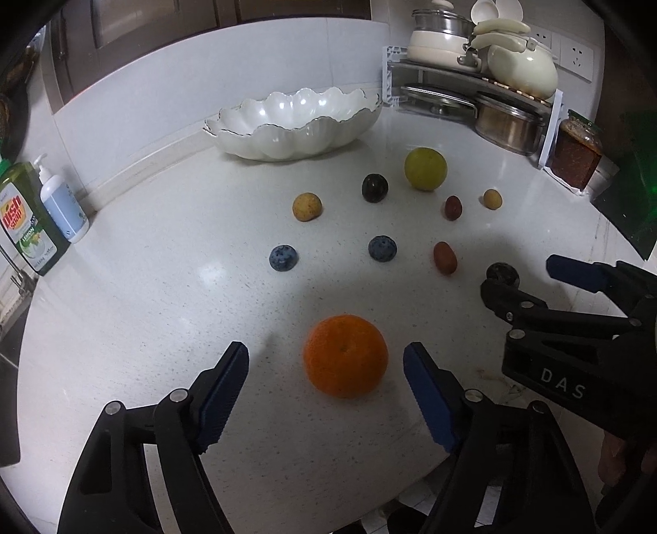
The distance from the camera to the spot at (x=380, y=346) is 0.13 m.
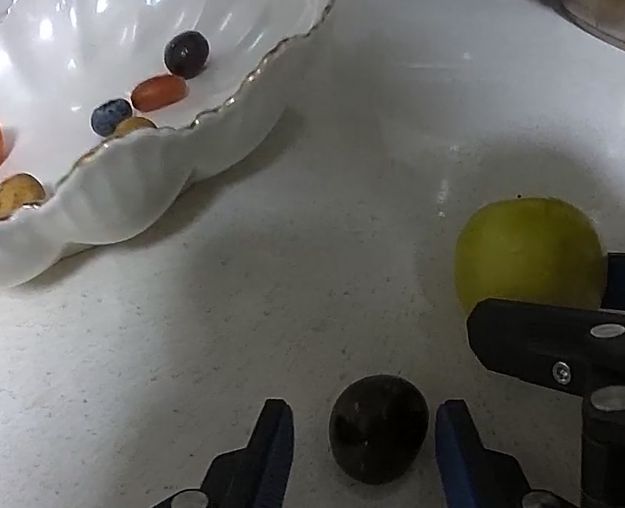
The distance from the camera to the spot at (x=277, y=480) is 0.10 m.
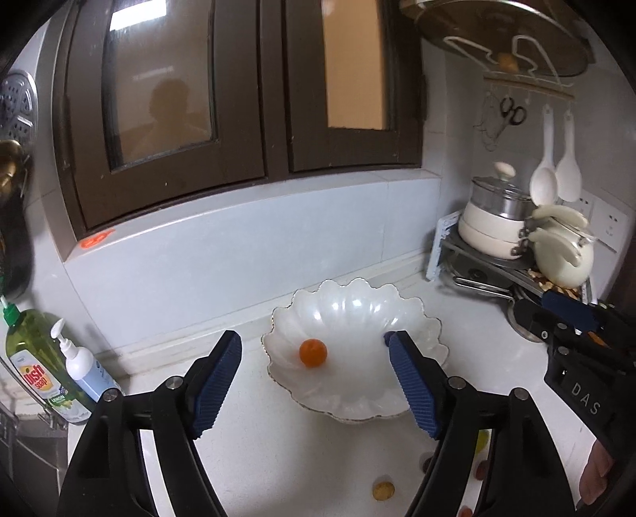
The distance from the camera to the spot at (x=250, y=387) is 0.35 m.
